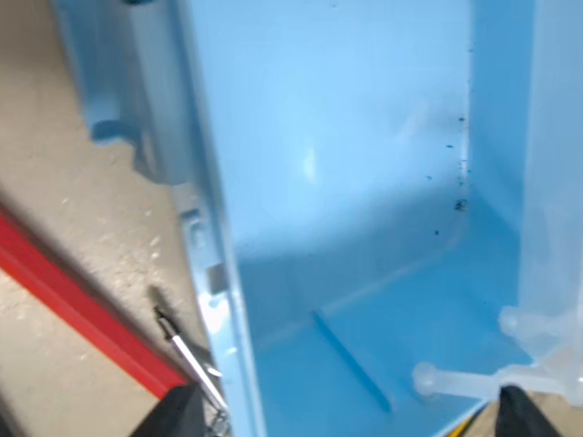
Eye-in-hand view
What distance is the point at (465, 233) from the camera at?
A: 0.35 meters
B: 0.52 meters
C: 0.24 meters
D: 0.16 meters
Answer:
C: 0.24 meters
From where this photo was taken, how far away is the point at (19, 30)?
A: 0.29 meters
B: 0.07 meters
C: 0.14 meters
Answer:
C: 0.14 meters
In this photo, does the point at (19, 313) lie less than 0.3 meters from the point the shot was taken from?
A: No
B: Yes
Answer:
B: Yes
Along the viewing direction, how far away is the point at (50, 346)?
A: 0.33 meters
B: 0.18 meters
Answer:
B: 0.18 meters
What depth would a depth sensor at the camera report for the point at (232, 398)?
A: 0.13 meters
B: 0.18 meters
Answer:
A: 0.13 meters
